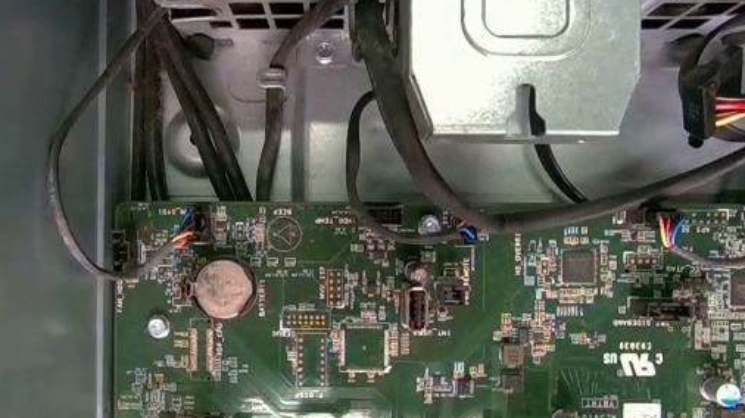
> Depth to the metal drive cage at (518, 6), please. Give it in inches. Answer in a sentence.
Measured from the camera, the metal drive cage at (518, 6) is 5 in away.
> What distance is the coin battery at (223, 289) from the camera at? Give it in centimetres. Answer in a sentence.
In camera coordinates, the coin battery at (223, 289) has a depth of 20 cm.
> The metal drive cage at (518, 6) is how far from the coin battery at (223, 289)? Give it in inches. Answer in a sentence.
distance from the coin battery at (223, 289) to the metal drive cage at (518, 6) is roughly 5 in
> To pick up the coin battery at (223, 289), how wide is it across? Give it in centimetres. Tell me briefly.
In reality, the coin battery at (223, 289) is 2 cm wide.
